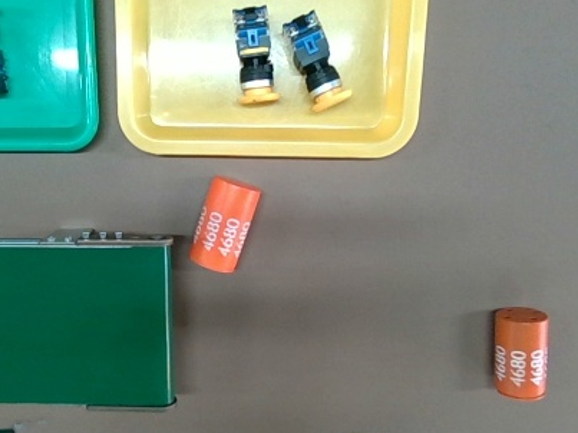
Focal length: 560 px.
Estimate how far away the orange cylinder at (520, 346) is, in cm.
53.6
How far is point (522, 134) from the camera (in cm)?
51.0
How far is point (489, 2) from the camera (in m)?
0.487
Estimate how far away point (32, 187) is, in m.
0.539
